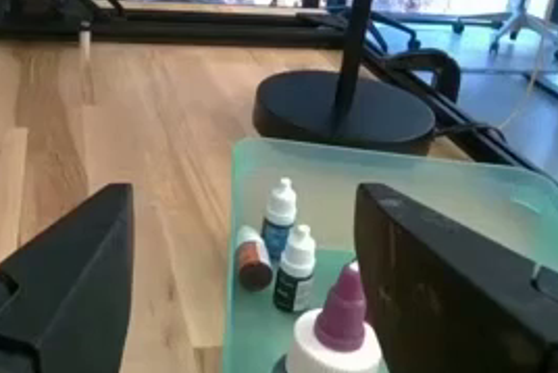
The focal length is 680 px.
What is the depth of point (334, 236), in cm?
41.6
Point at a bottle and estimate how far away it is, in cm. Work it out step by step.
Position in the image: (294, 278)
Edge pixels: (290, 312), (300, 225)
Span in the image = √((300 − 290)² + (312 − 225)²) = 88 px
Physical span ≈ 4.8 cm
Distance = focal length × physical span ÷ span in the image = 680 × 4.8 ÷ 88 = 37.1 cm
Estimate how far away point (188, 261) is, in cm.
39.5
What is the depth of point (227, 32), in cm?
78.2
